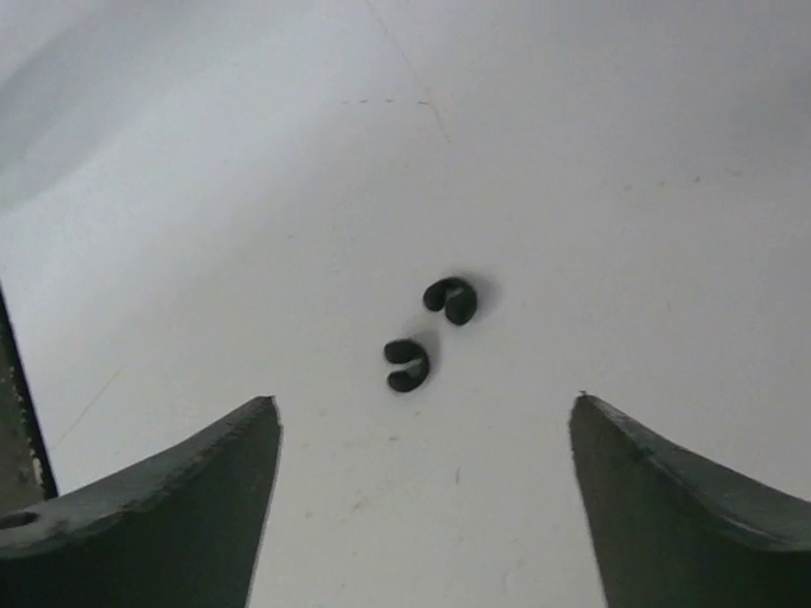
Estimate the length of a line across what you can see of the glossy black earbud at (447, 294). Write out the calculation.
Physical size ≈ 2.5 cm
Endpoints: (432, 285), (475, 311)
Size in pixels = √((475 − 432)² + (311 − 285)²) = 50 px
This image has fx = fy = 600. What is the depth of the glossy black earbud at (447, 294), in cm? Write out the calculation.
Depth = focal length × physical size / size in pixels = 600 × 2.5 / 50 = 30.0 cm
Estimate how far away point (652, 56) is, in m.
0.282
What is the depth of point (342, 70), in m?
0.334
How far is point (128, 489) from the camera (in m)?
0.087
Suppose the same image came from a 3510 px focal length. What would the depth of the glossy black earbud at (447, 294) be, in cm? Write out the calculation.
Depth = focal length × physical size / size in pixels = 3510 × 2.5 / 50 = 175.5 cm
